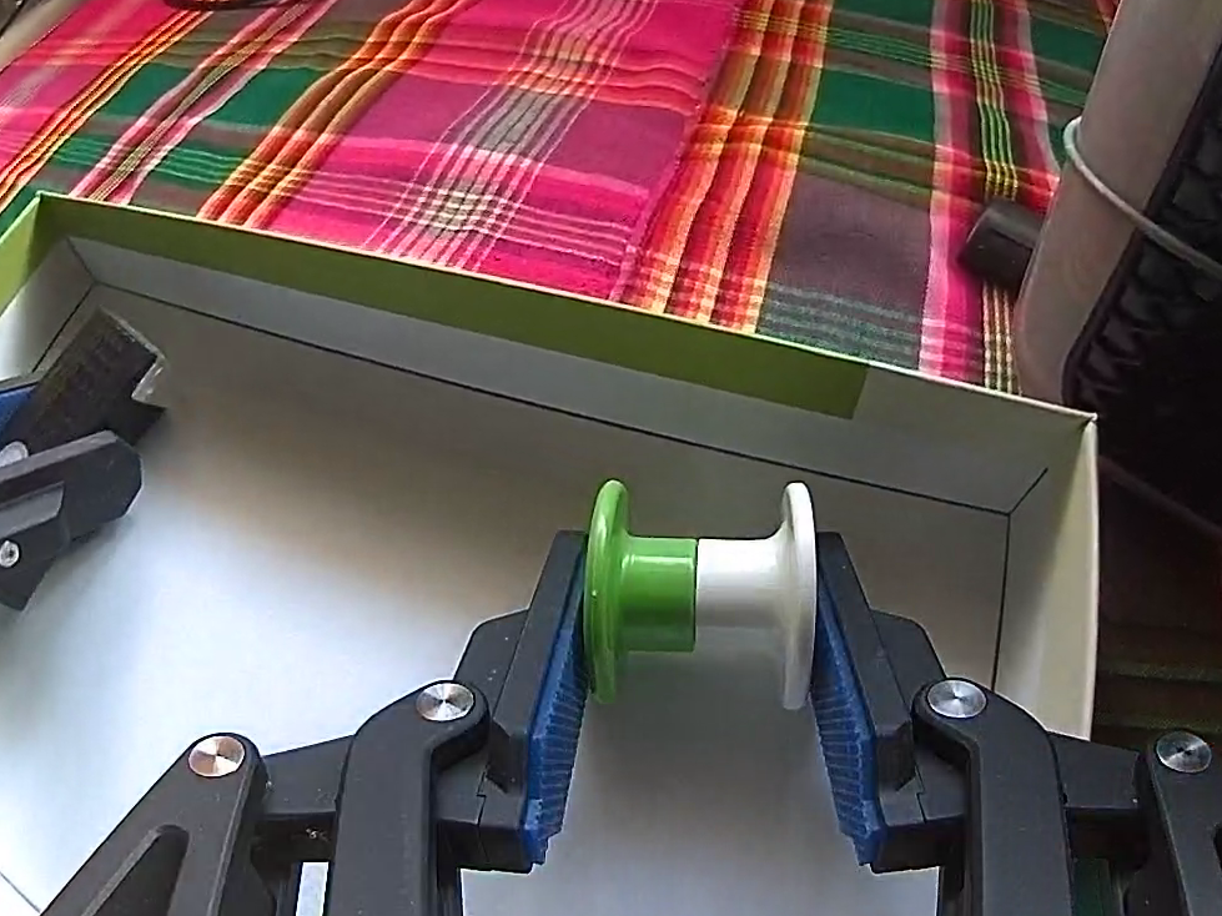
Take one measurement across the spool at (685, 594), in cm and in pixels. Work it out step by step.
Physical span ≈ 3.0 cm
Edge pixels: (584, 593), (816, 596)
Apparent span = sqrt((816 - 584)^2 + (596 - 593)^2) = 232 px
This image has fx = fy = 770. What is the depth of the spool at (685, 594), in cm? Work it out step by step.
Depth = focal length * physical span / apparent span = 770 * 3.0 / 232 = 10.0 cm
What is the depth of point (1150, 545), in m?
0.131
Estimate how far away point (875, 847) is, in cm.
6.3
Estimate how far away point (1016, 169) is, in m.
0.200
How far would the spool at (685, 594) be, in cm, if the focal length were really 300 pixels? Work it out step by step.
Depth = focal length * physical span / apparent span = 300 * 3.0 / 232 = 3.9 cm
